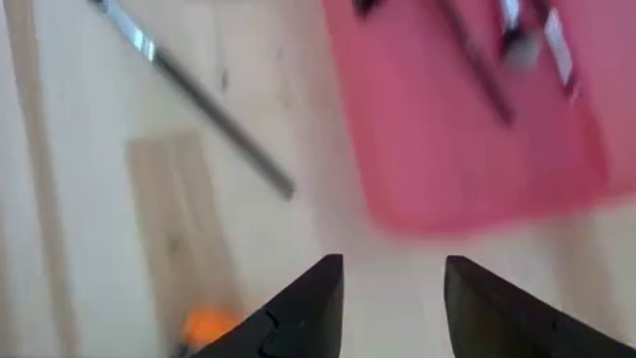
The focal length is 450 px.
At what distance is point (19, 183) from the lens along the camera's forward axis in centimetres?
22.7

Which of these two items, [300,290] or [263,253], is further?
[263,253]

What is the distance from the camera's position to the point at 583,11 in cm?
29.6

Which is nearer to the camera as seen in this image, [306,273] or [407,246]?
[306,273]

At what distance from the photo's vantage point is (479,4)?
285 millimetres

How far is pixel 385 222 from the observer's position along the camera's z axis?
24.8 centimetres

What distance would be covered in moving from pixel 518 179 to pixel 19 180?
27.0 cm

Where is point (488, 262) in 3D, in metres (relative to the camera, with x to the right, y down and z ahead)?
(0.100, 0.049, 0.253)

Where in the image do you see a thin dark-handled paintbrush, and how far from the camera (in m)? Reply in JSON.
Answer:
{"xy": [189, 85], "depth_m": 0.248}

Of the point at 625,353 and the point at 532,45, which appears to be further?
the point at 532,45

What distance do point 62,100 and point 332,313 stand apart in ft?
0.699

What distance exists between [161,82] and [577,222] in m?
0.259

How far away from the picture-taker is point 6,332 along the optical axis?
212 mm

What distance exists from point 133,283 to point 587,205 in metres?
0.268

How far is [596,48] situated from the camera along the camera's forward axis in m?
0.292

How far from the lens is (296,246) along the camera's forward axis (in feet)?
0.784

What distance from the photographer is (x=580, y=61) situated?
28.9 centimetres

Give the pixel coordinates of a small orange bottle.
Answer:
[209,328]

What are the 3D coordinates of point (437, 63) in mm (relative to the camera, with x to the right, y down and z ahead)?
(74, -71, 273)
